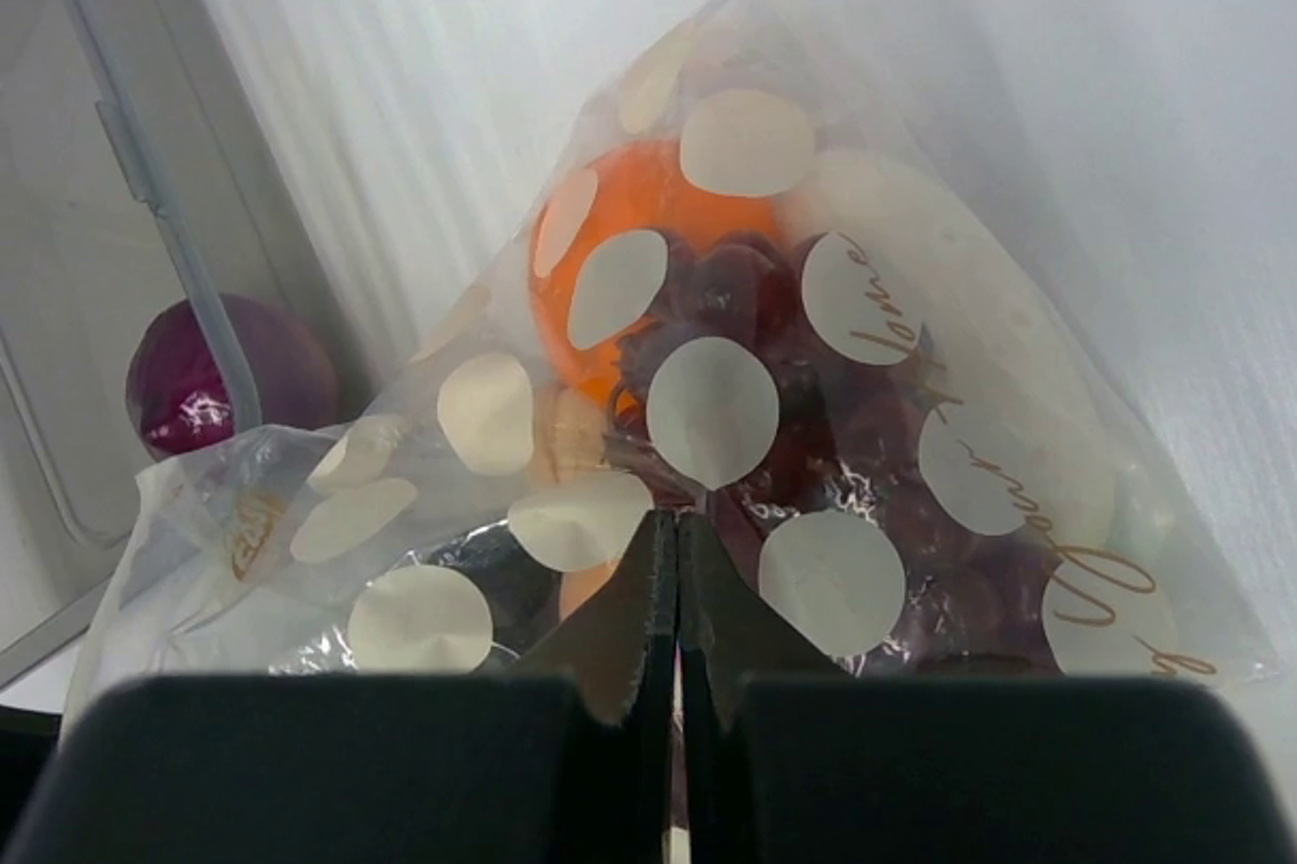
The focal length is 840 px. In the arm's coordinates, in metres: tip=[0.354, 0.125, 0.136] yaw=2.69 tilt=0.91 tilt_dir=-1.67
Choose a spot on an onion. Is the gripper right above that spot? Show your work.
Onion: pixel (173, 393)
Where the gripper would land: (845, 473)
Error right in the image ≈ -0.224 m
Error up in the image ≈ 0.027 m
Image right, in the arm's axes = (cos(yaw), sin(yaw)) = (cos(2.69), sin(2.69)) = (-0.900, 0.436)
Image up, in the arm's axes = (-sin(yaw), cos(yaw)) = (-0.436, -0.900)
Move = error right * image right + error up * image up = -0.224 * (-0.900, 0.436) + 0.027 * (-0.436, -0.900) = (0.190, -0.122) m
New position = tip + move = (0.354, 0.125) + (0.190, -0.122) = (0.544, 0.003) m
Length of the move = sqrt(0.190^2 + (-0.122)^2) = 0.226 m
Lined up (within 0.02 m)? 0.226 >= 0.02, so no
